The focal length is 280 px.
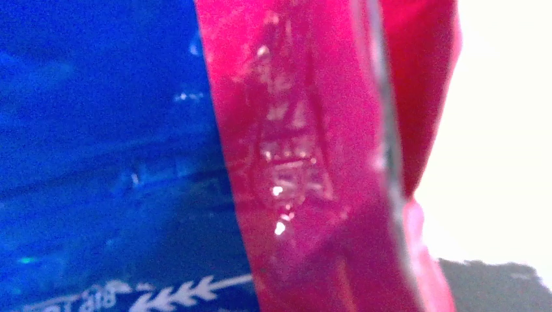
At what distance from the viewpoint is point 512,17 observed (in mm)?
143
